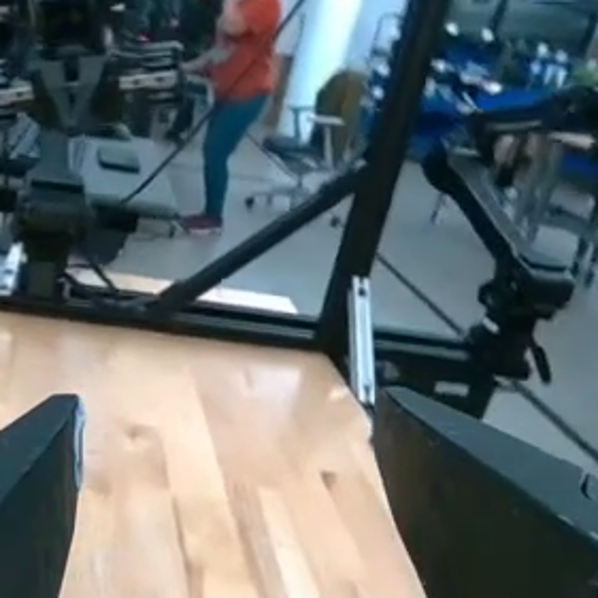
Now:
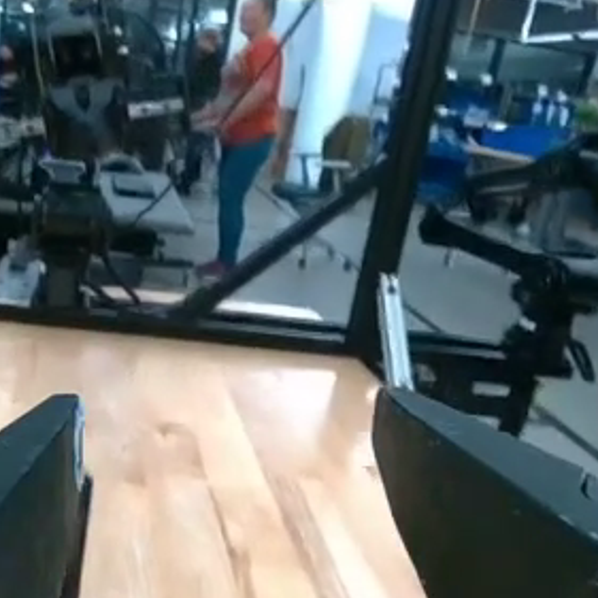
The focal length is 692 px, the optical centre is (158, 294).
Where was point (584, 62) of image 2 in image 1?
[587, 21]
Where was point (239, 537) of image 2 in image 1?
[196, 550]
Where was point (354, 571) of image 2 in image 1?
[298, 586]
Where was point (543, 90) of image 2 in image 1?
[544, 48]
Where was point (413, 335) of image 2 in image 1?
[380, 332]
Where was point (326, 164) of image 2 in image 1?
[318, 120]
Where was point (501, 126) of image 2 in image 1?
[496, 87]
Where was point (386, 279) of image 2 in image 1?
[357, 282]
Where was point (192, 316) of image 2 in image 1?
[169, 309]
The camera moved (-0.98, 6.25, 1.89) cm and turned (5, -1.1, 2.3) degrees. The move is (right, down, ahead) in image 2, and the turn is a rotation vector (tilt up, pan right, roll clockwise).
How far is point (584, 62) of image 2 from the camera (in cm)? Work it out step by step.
Match in image 1: (587, 21)
Lens distortion: small
Without the rotation = (587, 21) rotated by (-5, 1.1, -2.3) degrees = (582, 69)
Disparity in y = 69 - 62 = 7 px, too small to triangulate
Depth by eye ≈ 486.2 cm
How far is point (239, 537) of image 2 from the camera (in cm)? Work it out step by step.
Match in image 1: (196, 550)
Lens distortion: small
Without the rotation = (196, 550) rotated by (-5, 1.1, -2.3) degrees = (223, 619)
Disparity in y = 619 - 537 = 82 px
Pixels from centre = 619 - 294 = 325 px
Depth = (focal length × move down - pixels from centre × move ahead) / disparity = (692 × 6.25 - 325 × 1.89) / 82 = (4325 - 614.25) / 82 = 3710.75 / 82 = 45.3 cm
